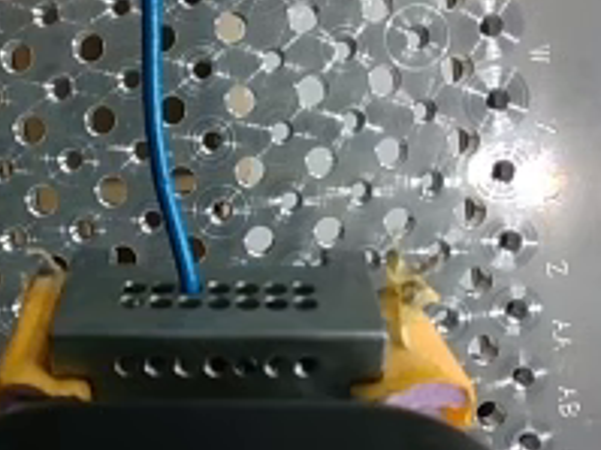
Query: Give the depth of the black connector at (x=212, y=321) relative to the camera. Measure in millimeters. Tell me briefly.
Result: Its depth is about 114 mm.
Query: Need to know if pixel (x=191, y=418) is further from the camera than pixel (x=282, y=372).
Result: no
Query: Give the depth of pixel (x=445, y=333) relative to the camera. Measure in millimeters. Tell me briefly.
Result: I'd estimate 267 mm.
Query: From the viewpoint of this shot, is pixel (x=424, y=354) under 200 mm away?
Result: yes
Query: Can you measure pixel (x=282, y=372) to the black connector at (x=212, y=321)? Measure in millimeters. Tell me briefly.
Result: Roughly 11 mm in a straight line.
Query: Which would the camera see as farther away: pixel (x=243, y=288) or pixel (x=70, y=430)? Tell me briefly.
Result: My answer is pixel (x=243, y=288).
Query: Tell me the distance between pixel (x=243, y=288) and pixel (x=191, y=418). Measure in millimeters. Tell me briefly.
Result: roughly 39 mm
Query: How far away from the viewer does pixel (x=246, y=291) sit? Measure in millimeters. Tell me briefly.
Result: That's 123 mm.
